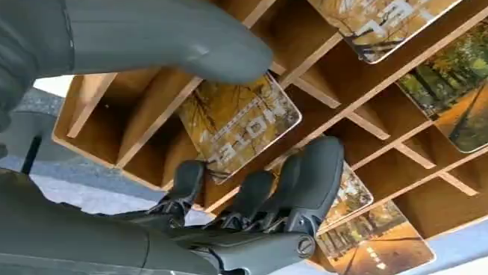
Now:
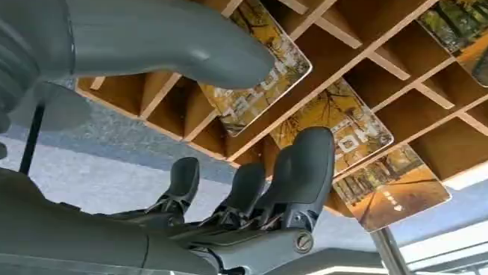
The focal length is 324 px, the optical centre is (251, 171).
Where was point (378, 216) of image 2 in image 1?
[361, 273]
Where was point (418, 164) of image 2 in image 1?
[402, 221]
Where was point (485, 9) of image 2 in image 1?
[460, 76]
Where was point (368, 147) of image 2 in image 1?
[347, 206]
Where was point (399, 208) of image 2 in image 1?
[382, 266]
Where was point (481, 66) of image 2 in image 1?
[459, 131]
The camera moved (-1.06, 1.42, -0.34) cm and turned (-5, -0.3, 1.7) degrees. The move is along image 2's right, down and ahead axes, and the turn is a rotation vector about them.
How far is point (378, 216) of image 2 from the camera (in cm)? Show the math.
Same point in image 1: (361, 273)
Lens distortion: small
With the camera's turn undone = (361, 273) rotated by (5, 0.3, -1.7) degrees = (363, 240)
Disparity in y = 240 - 216 = 24 px
Pixels from centre = 240 - 171 = 69 px
Depth = (focal length * move down - pixels from centre * move ahead) / disparity = (324 * 1.42 - 69 * (-0.34)) / 24 = (460.08 - (-23.46)) / 24 = 483.54 / 24 = 20.1 cm
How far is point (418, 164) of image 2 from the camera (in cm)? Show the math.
Same point in image 1: (402, 221)
Lens distortion: small
With the camera's turn undone = (402, 221) rotated by (5, 0.3, -1.7) degrees = (404, 188)
Disparity in y = 188 - 164 = 24 px
Pixels from centre = 188 - 171 = 17 px
Depth = (focal length * move down - pixels from centre * move ahead) / disparity = (324 * 1.42 - 17 * (-0.34)) / 24 = (460.08 - (-5.78)) / 24 = 465.86 / 24 = 19.4 cm
